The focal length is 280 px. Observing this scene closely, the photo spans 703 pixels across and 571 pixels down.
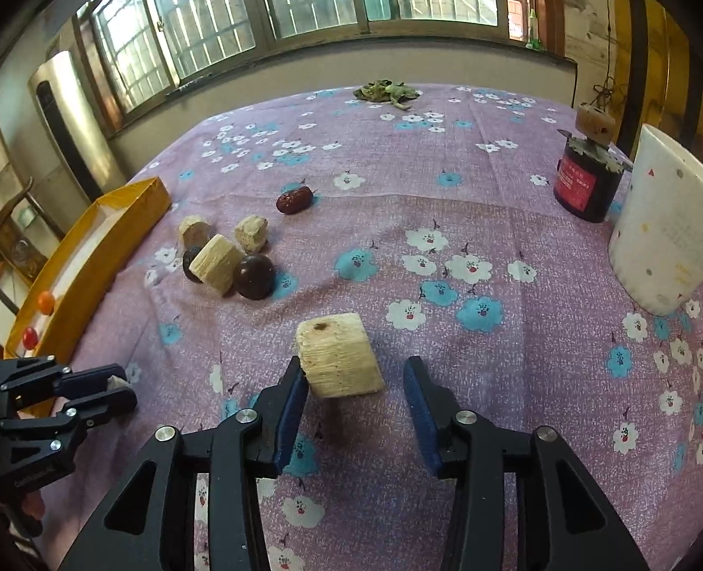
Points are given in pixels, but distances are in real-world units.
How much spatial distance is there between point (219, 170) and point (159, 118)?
153.6 cm

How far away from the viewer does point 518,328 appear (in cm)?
12.5

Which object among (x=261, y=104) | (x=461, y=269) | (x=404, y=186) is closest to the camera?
(x=461, y=269)

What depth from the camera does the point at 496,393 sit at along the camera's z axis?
10.8 centimetres

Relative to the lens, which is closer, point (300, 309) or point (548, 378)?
point (548, 378)

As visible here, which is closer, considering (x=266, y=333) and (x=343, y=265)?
(x=266, y=333)

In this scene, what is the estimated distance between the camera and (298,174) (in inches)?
10.01

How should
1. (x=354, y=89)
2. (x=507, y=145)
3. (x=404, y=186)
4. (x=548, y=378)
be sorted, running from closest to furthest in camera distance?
(x=548, y=378) < (x=404, y=186) < (x=507, y=145) < (x=354, y=89)

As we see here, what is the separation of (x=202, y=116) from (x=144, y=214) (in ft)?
4.440

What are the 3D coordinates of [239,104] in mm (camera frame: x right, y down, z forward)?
(-551, -894, 1092)

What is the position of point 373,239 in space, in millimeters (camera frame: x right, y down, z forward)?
(14, -30, 180)

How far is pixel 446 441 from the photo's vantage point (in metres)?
0.069

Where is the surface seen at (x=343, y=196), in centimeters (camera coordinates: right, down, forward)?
(-0.6, -7.1, 21.6)

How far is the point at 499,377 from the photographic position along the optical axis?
113 millimetres

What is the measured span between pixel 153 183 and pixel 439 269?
31.8 centimetres

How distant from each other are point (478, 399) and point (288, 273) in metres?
0.130

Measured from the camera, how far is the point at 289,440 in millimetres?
78

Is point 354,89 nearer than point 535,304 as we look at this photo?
No

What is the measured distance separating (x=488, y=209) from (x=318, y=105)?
393 millimetres

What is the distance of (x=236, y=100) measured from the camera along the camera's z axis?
1073 millimetres

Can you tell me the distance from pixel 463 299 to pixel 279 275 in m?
0.112

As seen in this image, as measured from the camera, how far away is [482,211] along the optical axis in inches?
7.25

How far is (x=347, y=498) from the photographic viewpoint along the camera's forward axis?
0.092 m
